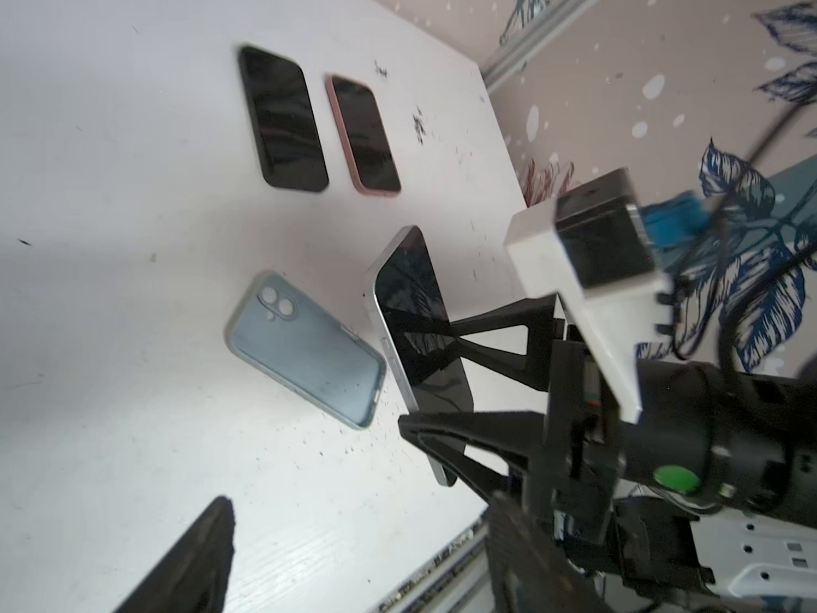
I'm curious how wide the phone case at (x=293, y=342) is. Around 7.6 centimeters across.
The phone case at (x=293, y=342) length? Roughly 15.3 centimeters.
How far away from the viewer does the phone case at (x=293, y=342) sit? That's 32.4 centimeters.
